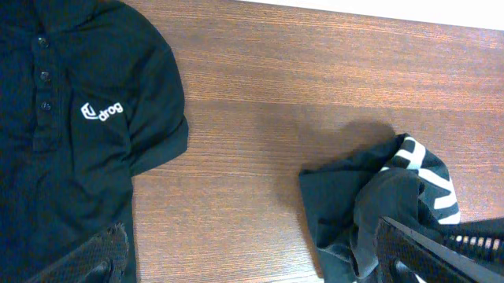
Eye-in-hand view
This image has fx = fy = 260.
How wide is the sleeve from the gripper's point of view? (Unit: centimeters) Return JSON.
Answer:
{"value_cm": 6.0}
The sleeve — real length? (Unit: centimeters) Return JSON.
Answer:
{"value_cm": 14.6}
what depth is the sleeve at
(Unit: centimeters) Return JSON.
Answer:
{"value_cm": 32.2}
